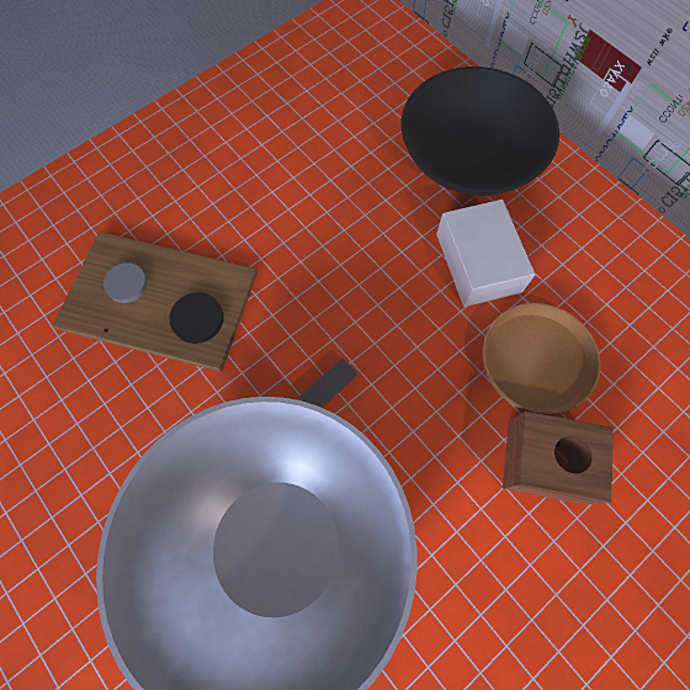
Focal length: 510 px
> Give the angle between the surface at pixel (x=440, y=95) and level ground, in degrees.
54
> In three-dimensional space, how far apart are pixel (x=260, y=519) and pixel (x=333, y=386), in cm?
12.2
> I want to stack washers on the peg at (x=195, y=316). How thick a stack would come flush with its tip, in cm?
0.7
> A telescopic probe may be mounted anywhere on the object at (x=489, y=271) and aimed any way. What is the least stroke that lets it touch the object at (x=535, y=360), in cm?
1.7
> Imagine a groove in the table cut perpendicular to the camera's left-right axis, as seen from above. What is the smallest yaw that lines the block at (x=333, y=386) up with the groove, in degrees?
48
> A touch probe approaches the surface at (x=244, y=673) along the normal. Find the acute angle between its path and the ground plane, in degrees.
35
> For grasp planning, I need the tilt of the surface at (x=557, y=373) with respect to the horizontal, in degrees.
0
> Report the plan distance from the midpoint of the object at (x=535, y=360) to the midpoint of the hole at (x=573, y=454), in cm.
8.7
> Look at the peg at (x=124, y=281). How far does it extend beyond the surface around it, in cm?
0.7
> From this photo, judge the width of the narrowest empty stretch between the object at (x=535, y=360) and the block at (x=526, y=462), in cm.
0.8
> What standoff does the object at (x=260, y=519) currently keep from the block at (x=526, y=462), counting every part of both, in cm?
9.3
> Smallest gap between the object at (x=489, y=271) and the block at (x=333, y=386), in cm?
11.9
